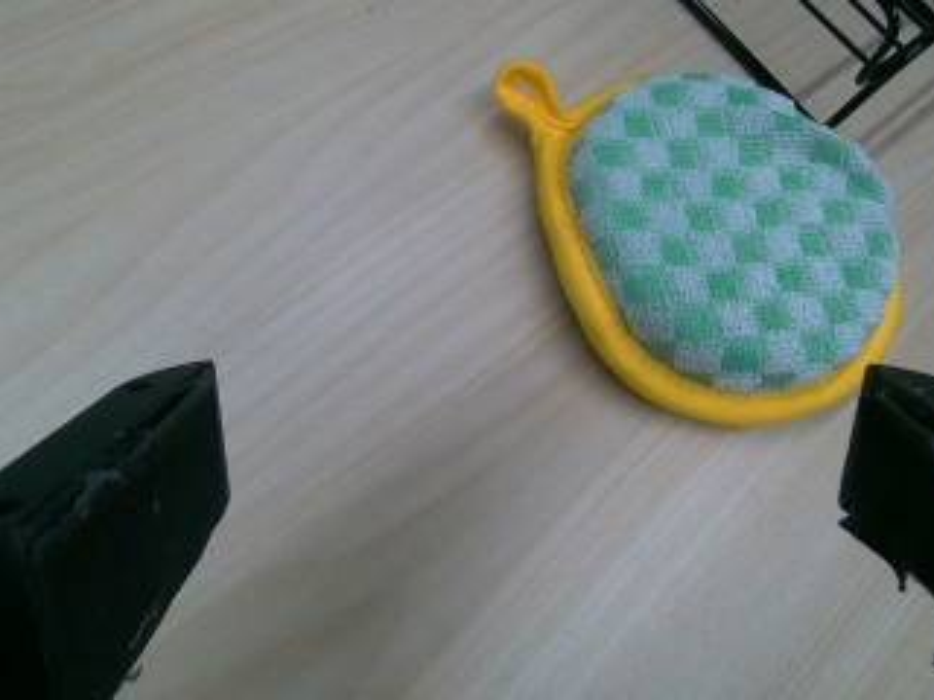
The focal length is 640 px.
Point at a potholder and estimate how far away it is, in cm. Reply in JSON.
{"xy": [719, 202], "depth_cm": 19.1}
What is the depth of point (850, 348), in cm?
18.4
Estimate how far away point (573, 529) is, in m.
0.177
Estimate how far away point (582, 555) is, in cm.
17.5
